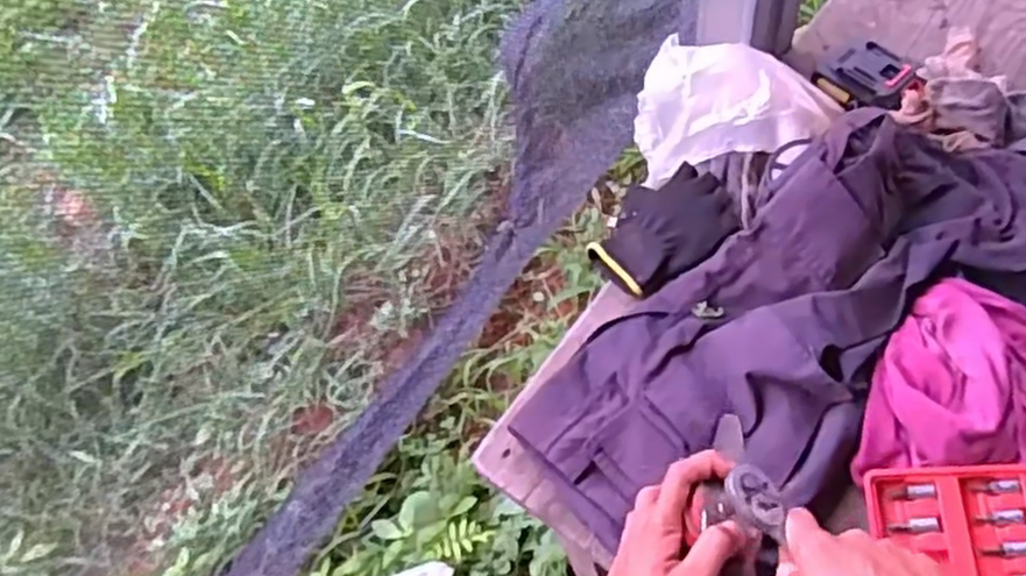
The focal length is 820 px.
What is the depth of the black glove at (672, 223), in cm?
80.5
